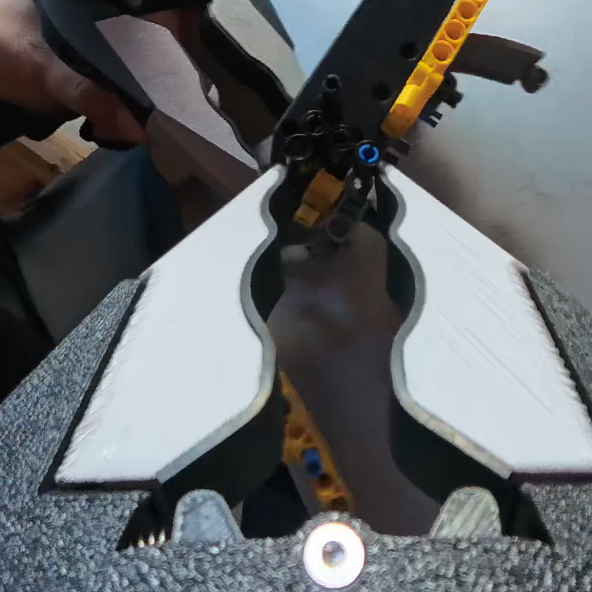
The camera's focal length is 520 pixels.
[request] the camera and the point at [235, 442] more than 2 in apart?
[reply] yes
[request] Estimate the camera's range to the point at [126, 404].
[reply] Depth: 3.0 in.
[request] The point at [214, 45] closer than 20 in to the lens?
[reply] yes
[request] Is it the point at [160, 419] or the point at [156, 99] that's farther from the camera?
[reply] the point at [156, 99]
